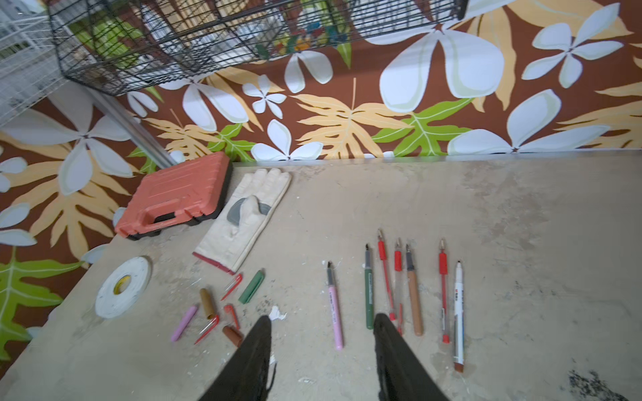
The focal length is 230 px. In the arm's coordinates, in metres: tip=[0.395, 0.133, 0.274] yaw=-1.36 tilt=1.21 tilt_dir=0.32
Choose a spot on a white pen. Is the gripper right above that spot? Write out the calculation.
White pen: at (458, 270)
Where the gripper would land: (378, 386)
Offset right in the picture ≈ 0.136 m
Offset up in the picture ≈ 0.122 m
Picture right, in the arm's axes = (cos(yaw), sin(yaw)) = (cos(-1.36), sin(-1.36)) = (0.209, -0.978)
Picture up, in the arm's axes = (-sin(yaw), cos(yaw)) = (0.978, 0.209)
Move = offset right × picture right + offset up × picture up = 0.136 × (0.209, -0.978) + 0.122 × (0.978, 0.209) = (0.148, -0.108) m
Goal = tip + move = (0.395, 0.133) + (0.148, -0.108) = (0.543, 0.025) m
Distance to move = √(0.148² + (-0.108)²) = 0.183 m
Lined up (within 0.02 m)? 0.183 ≥ 0.02, so no
